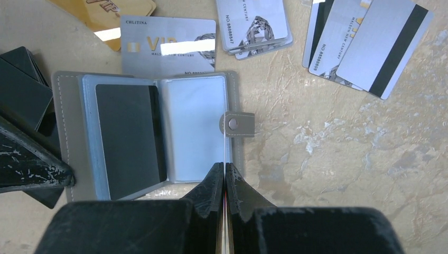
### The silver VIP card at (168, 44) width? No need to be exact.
5cm

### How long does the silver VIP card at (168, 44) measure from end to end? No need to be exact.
9cm

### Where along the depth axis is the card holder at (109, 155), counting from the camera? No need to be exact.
17cm

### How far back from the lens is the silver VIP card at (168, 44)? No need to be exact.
21cm

